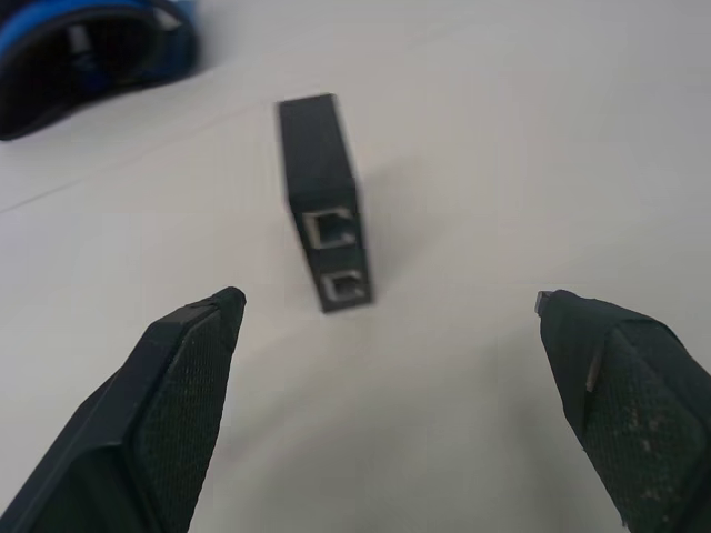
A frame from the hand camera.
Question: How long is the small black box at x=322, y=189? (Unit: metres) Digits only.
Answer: 0.068

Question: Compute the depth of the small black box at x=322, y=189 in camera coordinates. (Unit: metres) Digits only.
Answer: 0.110

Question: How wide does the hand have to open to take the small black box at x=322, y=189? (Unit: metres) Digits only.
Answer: 0.017

